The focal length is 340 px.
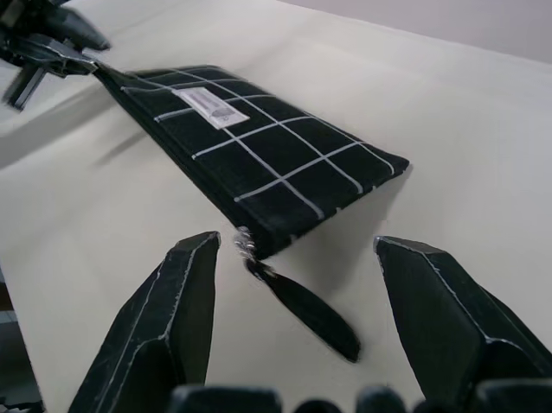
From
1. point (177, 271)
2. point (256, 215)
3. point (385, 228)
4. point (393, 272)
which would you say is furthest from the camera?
point (385, 228)

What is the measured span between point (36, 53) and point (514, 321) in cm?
30.2

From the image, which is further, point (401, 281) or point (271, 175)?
point (271, 175)

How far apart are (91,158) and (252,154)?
18.8 cm

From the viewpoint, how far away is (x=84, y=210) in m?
0.27

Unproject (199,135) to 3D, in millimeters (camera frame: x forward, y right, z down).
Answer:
(203, -46, -43)

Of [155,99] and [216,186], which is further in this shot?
[155,99]

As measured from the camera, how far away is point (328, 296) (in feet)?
0.58

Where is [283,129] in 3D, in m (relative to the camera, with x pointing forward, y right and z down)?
(0.228, 0.005, -0.052)

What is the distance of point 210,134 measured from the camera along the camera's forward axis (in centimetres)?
20.6

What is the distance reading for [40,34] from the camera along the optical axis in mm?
241

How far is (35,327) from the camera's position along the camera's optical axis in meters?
0.21

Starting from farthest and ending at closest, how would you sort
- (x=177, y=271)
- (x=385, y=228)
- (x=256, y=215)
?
(x=385, y=228)
(x=256, y=215)
(x=177, y=271)

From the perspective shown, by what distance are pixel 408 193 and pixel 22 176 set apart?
13.06 inches

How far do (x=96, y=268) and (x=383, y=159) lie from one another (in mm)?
204

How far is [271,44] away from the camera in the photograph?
363mm

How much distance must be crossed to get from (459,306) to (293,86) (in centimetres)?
27.5

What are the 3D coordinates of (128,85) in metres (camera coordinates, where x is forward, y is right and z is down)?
(0.239, -0.105, -0.086)

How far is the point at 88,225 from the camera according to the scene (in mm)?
253

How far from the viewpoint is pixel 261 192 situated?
16.9cm

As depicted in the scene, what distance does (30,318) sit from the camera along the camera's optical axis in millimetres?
214

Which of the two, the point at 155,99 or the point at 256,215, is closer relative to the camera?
the point at 256,215

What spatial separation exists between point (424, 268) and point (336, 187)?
0.372 feet
